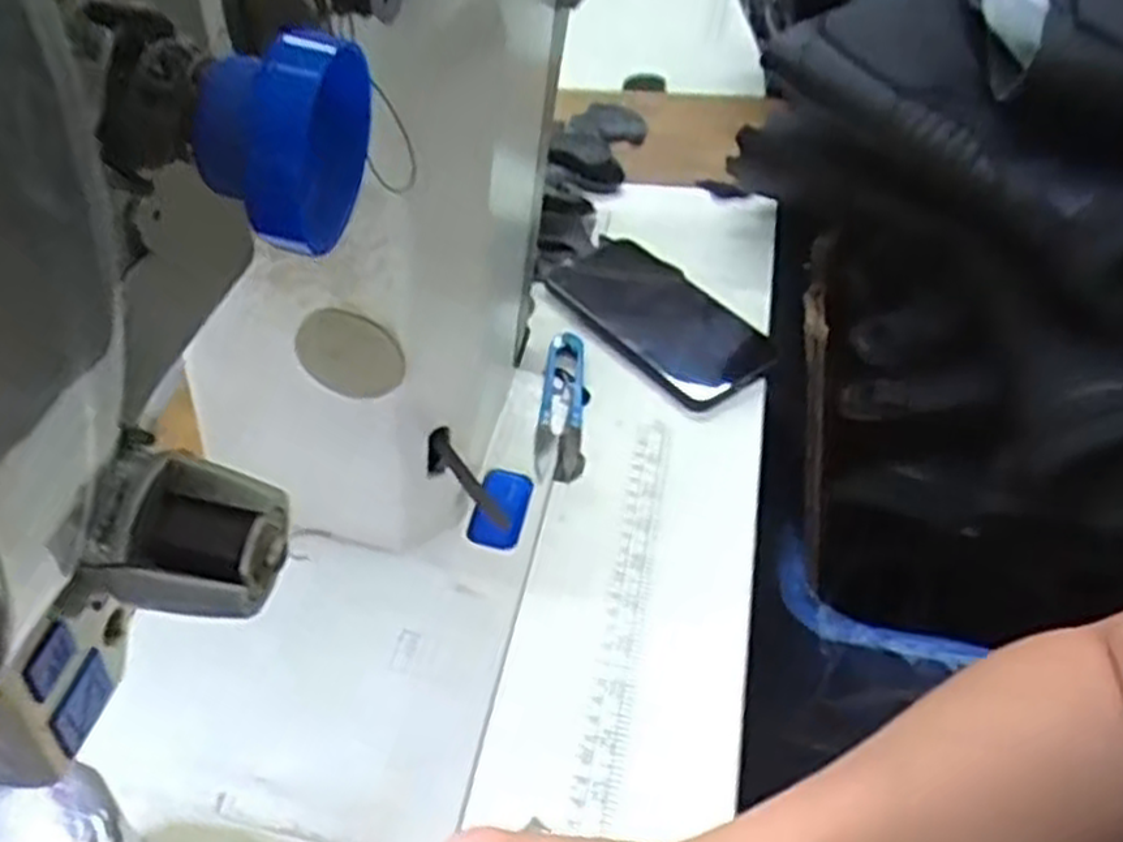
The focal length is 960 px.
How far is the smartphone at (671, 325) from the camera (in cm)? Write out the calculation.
Edges: (581, 255), (744, 388)
Physical span across the line of sight ~ 14.2 cm
Span in the image = sqrt((744 - 581)**2 + (388 - 255)**2) = 210 px
Depth = focal length * physical span / span in the image = 960 * 14.2 / 210 = 64.9 cm
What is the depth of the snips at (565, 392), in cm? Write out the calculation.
Edges: (567, 331), (557, 482)
Physical span across the line of sight ~ 9.3 cm
Span in the image = sqrt((567 - 557)**2 + (482 - 331)**2) = 151 px
Depth = focal length * physical span / span in the image = 960 * 9.3 / 151 = 59.1 cm
